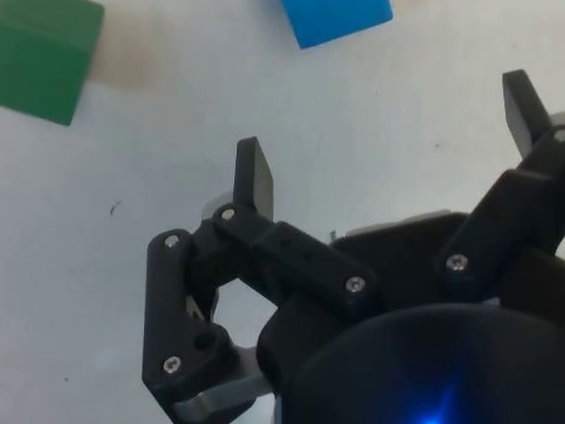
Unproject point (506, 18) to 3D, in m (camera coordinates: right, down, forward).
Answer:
(0.128, -0.110, 0.398)

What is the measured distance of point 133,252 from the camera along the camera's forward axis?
518 millimetres

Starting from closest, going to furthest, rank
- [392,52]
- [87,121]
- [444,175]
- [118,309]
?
[392,52]
[87,121]
[444,175]
[118,309]

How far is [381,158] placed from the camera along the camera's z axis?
463 mm

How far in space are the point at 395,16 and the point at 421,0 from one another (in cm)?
1.7

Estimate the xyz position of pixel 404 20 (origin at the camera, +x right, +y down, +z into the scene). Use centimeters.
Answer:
(7.0, -11.0, 39.8)

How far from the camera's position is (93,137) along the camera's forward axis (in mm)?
449

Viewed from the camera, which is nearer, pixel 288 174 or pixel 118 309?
pixel 288 174

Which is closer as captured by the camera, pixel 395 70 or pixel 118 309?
pixel 395 70

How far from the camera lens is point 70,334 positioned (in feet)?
1.908

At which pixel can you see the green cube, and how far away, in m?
[41, 49], 0.353 m

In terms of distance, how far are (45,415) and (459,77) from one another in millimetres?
489

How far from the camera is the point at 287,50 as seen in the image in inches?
16.12

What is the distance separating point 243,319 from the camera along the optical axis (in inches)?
22.47

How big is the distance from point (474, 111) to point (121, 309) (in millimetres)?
312

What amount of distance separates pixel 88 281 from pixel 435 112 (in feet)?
0.950

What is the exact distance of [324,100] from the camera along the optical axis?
0.432m

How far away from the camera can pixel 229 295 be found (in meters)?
0.551
